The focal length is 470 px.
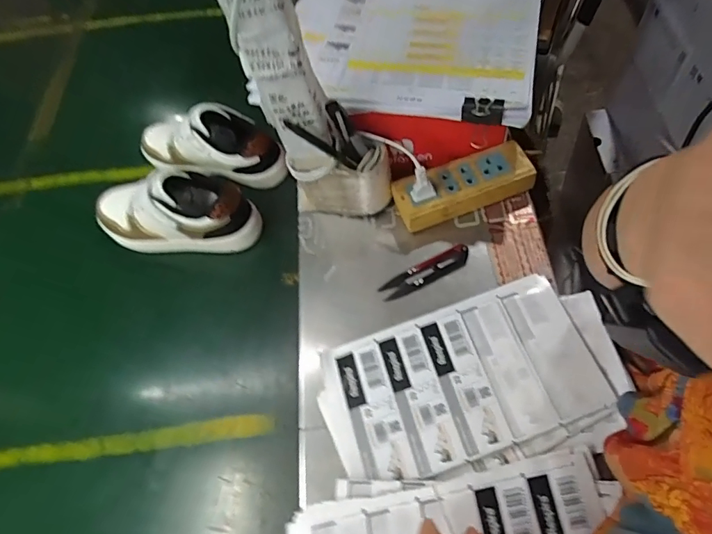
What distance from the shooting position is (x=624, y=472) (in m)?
0.317

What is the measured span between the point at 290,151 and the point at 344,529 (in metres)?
0.337

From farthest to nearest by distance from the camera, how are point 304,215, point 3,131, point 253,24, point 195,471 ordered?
point 3,131 > point 304,215 > point 195,471 > point 253,24

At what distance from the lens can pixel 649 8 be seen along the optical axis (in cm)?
85.8

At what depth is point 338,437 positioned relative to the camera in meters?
0.421

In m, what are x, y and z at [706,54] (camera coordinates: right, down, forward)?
(0.529, -0.322, 0.638)

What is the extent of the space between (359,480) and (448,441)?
0.080 meters

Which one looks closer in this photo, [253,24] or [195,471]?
[253,24]

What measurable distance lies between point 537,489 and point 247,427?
0.275m

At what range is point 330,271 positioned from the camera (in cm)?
51.8

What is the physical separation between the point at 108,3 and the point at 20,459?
76.7 centimetres

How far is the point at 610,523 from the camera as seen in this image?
332 mm

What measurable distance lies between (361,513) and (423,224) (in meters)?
0.282

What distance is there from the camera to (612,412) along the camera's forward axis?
0.378m

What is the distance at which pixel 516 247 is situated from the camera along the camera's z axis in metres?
0.487

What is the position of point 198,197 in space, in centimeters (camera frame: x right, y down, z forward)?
(-18.7, -8.4, 59.8)

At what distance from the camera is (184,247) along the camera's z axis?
0.580 meters

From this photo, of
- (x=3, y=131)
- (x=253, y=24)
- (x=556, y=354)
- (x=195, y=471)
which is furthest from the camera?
(x=3, y=131)

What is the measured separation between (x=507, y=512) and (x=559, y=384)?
117 mm

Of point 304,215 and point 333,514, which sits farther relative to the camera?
point 304,215

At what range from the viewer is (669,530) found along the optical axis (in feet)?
0.945

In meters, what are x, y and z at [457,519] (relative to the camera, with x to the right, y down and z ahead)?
(0.080, 0.196, 0.358)

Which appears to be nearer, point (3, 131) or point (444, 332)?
point (444, 332)
